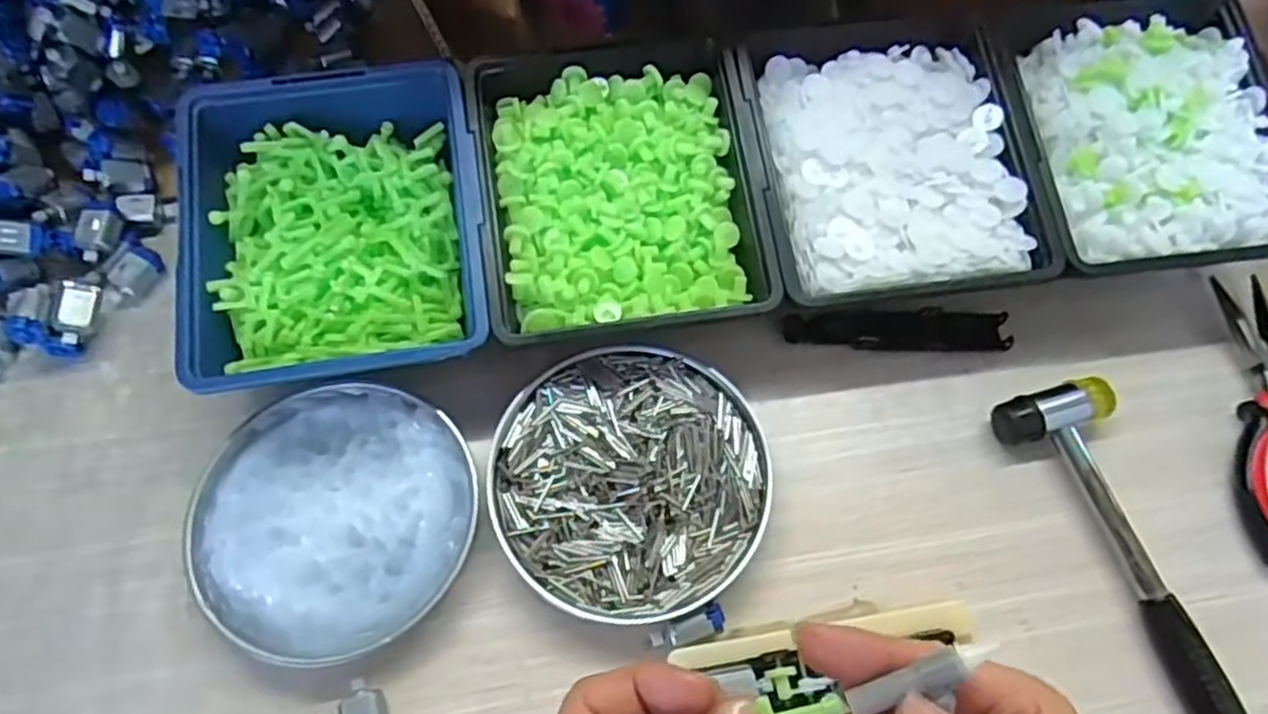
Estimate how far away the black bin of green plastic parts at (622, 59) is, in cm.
40.3
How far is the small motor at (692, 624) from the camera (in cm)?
34.8
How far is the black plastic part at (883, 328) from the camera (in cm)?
41.8
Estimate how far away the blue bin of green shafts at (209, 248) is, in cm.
39.6
